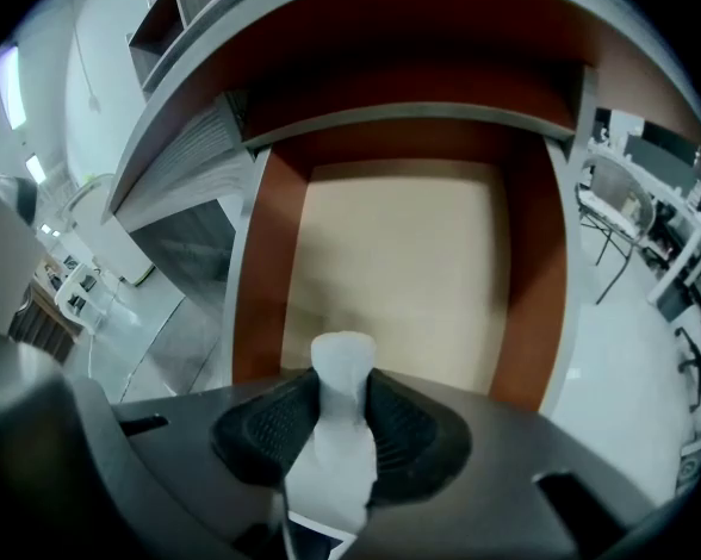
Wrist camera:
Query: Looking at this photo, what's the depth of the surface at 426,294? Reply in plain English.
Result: The surface at 426,294 has a depth from the camera of 12 cm.
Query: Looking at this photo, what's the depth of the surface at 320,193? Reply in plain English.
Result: The surface at 320,193 has a depth from the camera of 15 cm.
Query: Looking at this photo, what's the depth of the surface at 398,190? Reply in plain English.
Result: The surface at 398,190 has a depth from the camera of 13 cm.
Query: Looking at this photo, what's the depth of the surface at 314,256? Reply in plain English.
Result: The surface at 314,256 has a depth from the camera of 14 cm.
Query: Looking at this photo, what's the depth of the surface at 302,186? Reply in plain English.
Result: The surface at 302,186 has a depth from the camera of 14 cm.
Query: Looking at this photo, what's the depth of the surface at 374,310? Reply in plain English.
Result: The surface at 374,310 has a depth from the camera of 13 cm.
